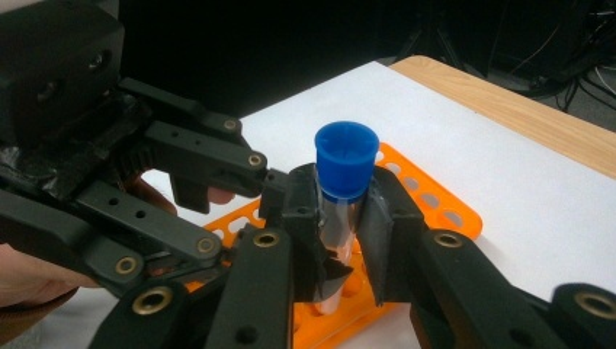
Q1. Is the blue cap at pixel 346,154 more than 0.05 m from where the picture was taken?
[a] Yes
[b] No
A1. a

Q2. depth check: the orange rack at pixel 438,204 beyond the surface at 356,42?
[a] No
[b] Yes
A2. a

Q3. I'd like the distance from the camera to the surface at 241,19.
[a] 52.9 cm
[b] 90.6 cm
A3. b

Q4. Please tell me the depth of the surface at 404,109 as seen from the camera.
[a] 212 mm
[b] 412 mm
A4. b

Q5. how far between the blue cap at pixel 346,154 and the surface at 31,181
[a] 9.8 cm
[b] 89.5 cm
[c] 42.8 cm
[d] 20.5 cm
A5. a

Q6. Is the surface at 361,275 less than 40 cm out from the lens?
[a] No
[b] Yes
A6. b

